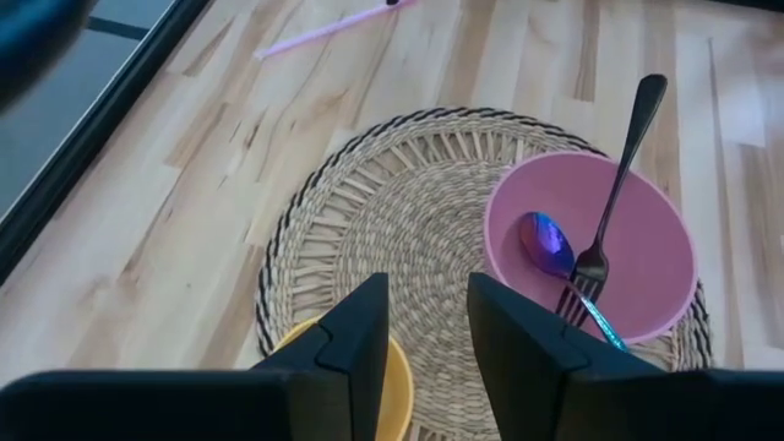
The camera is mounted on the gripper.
Compared with the fingertips, the dark metal fork at column 593, row 263 sits off to the side by 14.5 cm right.
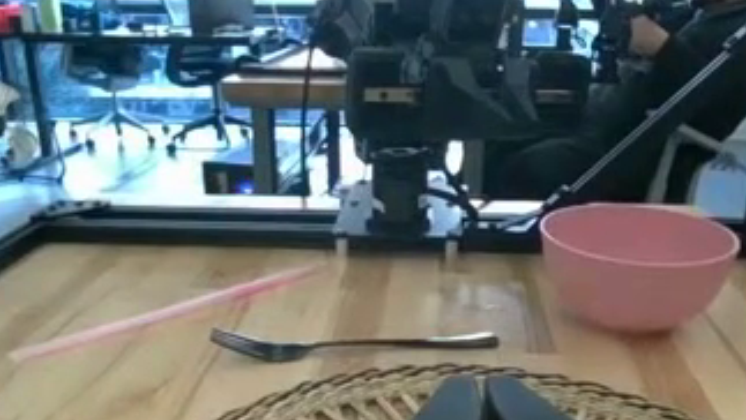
Compared with the fingertips, the dark metal fork at column 354, row 345 sits off to the side by 5.7 cm left.
